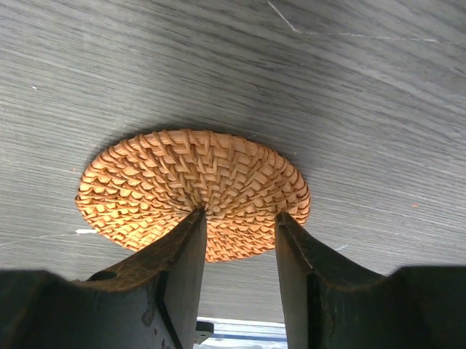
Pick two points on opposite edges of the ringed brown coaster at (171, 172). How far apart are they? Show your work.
Physical size ≈ 9.9 cm
Opposite edges: (82, 177), (308, 211)
Apparent size = sqrt((308 - 82)^2 + (211 - 177)^2) = 229 px
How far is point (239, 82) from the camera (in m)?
0.099
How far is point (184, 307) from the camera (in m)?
0.095
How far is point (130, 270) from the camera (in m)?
0.076
